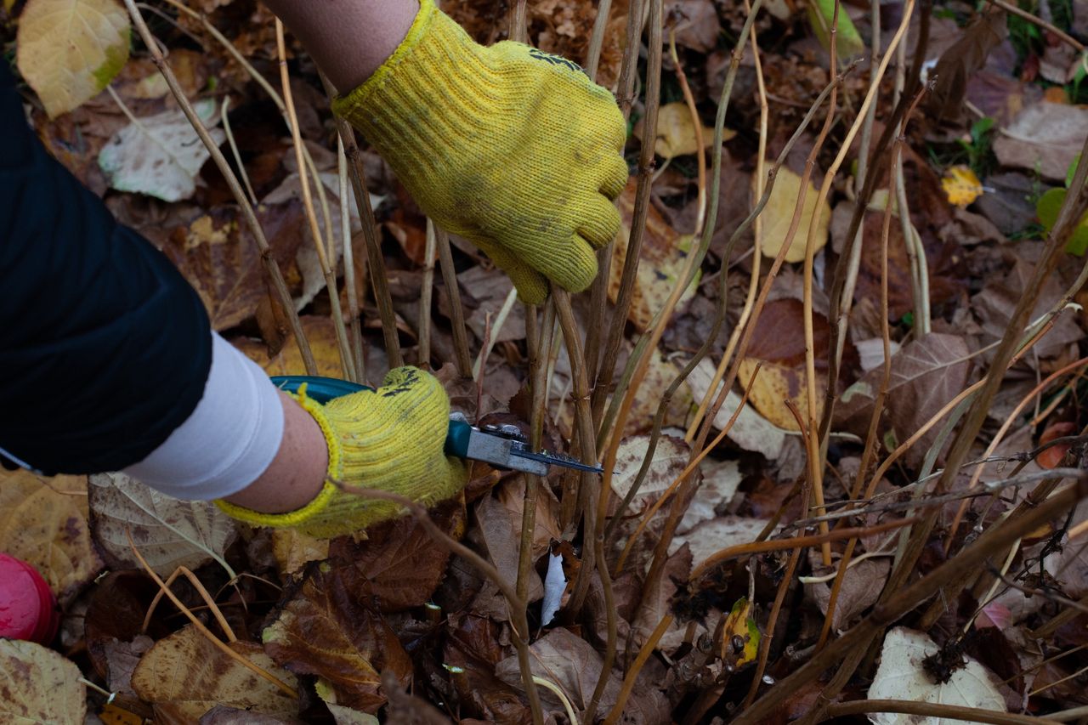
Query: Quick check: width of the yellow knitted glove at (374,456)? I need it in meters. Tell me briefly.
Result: Best guess: 0.097 meters.
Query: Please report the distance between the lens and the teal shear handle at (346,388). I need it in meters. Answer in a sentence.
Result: That's 0.703 meters.
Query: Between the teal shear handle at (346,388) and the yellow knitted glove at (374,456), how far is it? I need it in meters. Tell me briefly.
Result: roughly 0.079 meters
